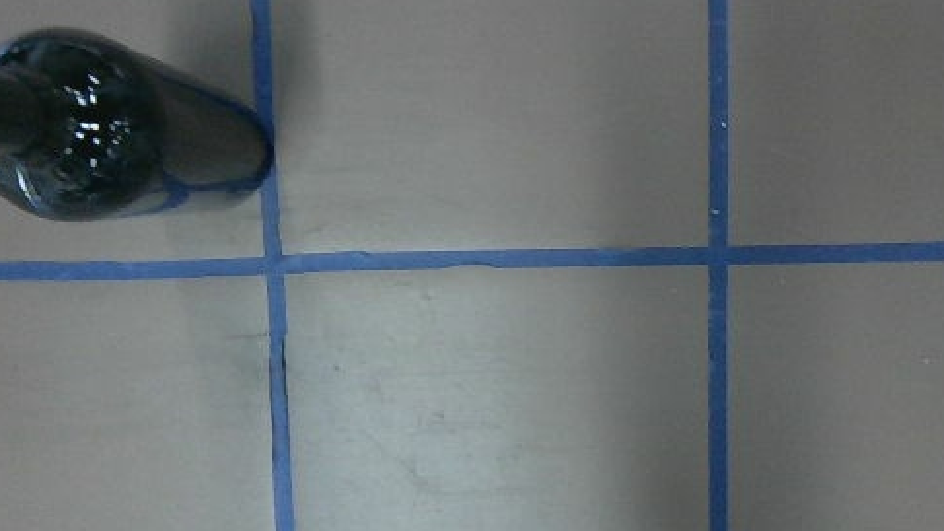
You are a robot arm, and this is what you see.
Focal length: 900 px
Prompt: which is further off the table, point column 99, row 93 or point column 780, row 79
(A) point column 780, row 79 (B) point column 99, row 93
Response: (B) point column 99, row 93

